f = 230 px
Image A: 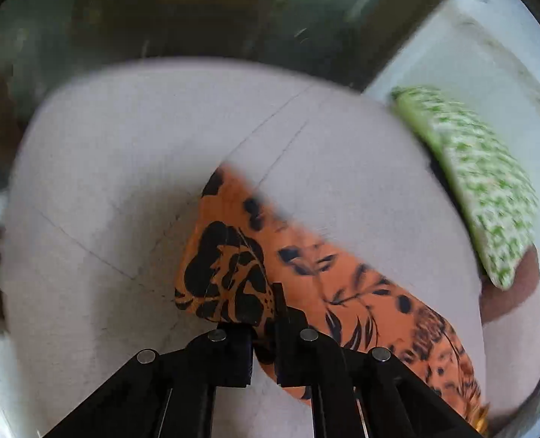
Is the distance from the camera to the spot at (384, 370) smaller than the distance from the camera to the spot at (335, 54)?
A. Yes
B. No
A
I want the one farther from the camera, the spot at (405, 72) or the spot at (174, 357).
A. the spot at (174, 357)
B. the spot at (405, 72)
B
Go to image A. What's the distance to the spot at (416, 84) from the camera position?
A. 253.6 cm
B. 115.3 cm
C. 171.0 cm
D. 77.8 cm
D
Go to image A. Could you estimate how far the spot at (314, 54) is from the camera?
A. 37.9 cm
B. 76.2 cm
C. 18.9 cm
B
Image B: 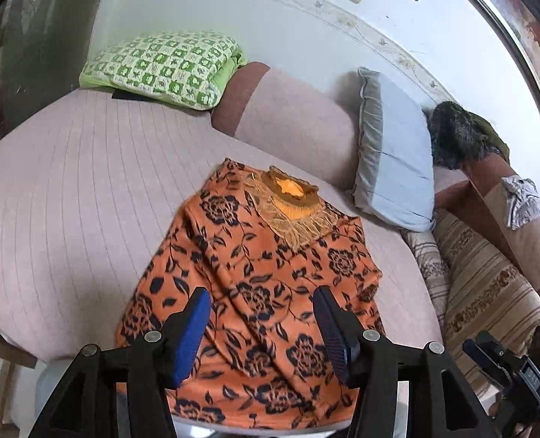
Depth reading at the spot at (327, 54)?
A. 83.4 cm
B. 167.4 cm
A
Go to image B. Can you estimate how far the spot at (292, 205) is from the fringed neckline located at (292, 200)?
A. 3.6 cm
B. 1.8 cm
B
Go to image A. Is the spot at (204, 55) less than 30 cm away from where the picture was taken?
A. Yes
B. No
B
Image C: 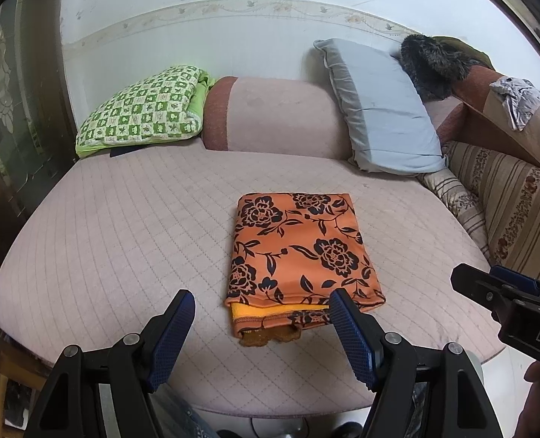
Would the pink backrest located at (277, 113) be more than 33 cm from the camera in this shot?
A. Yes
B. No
A
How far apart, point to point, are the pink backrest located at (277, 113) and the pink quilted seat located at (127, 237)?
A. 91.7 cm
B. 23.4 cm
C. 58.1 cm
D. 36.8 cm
C
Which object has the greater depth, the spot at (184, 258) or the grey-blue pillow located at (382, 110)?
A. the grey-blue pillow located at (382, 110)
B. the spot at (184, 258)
A
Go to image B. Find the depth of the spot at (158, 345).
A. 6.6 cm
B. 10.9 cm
A
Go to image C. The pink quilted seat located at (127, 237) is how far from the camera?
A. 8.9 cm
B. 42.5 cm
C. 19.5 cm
B
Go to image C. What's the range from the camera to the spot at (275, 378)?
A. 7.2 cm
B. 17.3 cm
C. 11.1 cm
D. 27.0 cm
D
